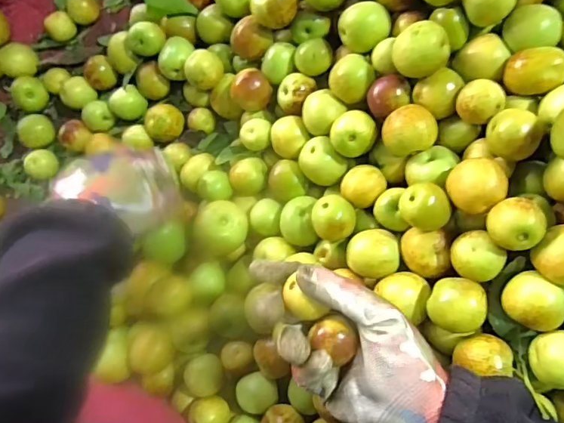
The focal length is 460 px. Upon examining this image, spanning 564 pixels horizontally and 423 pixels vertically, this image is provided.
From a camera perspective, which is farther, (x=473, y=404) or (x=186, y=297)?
(x=186, y=297)

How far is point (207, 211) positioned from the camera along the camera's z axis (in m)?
0.413

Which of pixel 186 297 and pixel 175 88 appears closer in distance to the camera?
pixel 186 297

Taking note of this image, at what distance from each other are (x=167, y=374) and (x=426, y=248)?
0.909ft

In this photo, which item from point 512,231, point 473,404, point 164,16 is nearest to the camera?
point 473,404

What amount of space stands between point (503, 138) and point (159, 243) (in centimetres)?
30.7

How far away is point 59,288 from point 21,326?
29mm

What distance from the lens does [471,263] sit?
0.309 m

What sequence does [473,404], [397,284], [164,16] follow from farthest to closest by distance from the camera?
[164,16], [397,284], [473,404]

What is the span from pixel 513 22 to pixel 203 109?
0.285 metres

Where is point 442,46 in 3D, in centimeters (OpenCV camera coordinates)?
(11.3, -11.7, 32.3)

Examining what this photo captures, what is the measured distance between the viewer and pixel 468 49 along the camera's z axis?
1.128 feet

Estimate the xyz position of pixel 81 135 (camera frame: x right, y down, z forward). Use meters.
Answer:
(-0.217, -0.082, 0.495)

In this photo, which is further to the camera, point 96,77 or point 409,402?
point 96,77

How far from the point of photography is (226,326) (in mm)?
407

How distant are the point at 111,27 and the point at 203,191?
0.820 feet

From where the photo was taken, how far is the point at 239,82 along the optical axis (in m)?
0.425

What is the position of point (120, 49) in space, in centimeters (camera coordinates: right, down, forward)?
(-16.9, -17.0, 48.0)

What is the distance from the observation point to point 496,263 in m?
0.307

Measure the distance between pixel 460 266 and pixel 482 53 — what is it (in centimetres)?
15.8

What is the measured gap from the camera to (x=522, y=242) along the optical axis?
0.287 m

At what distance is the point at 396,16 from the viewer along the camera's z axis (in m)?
0.373

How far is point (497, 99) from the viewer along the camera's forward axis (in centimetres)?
31.6
